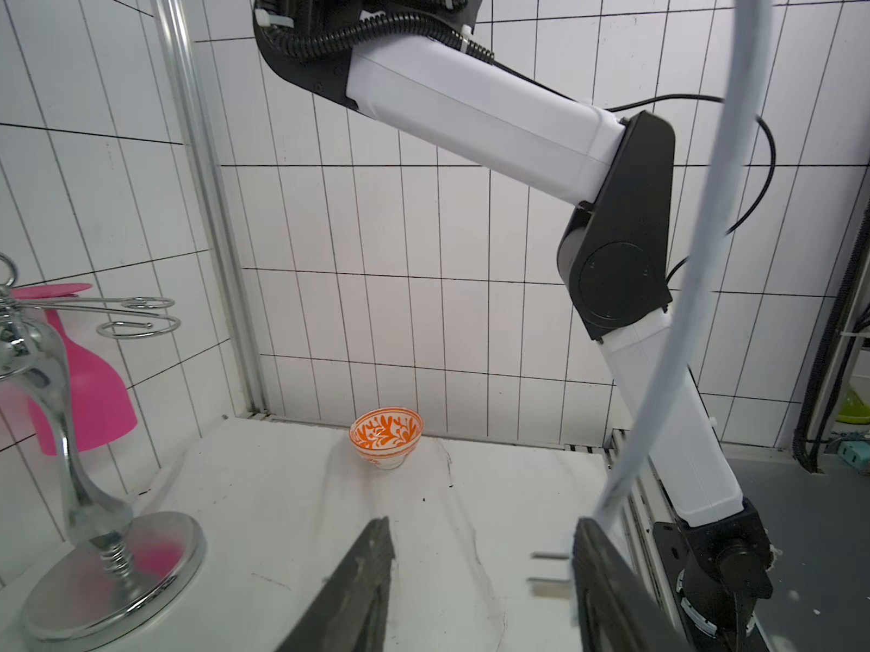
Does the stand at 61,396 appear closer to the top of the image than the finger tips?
Yes.

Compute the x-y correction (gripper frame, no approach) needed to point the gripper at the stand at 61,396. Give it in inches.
Left: 14.8 in and down: 4.5 in.

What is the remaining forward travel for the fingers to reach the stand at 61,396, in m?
~0.210 m.

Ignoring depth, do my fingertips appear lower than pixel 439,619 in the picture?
No.

